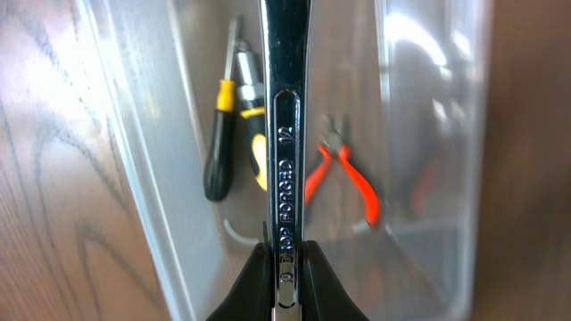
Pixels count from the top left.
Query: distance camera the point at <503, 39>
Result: About 24.3 cm.
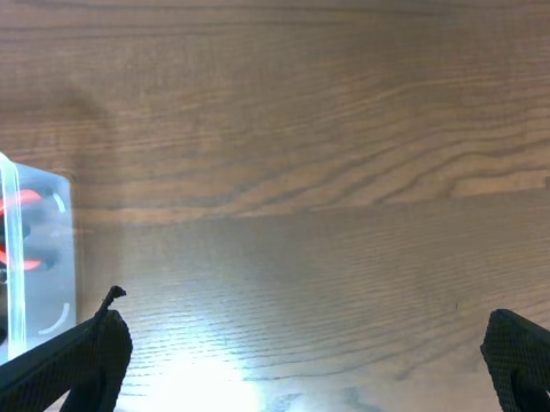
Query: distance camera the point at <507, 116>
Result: About 37.0 cm.
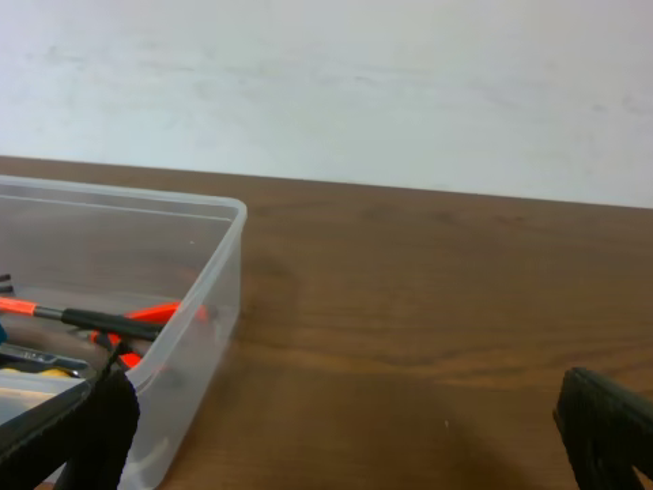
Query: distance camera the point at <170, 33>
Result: About 52.0 cm.
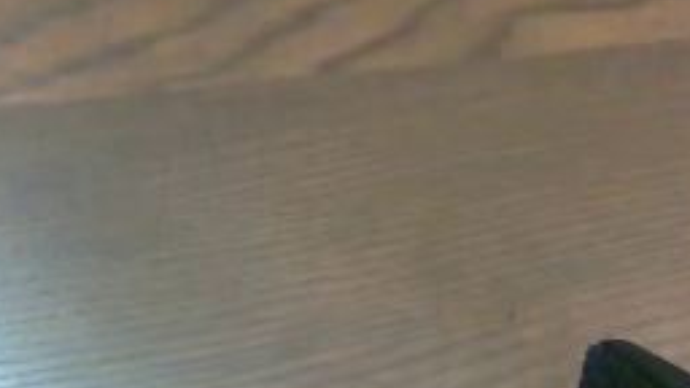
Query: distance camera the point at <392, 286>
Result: About 39.7 cm.
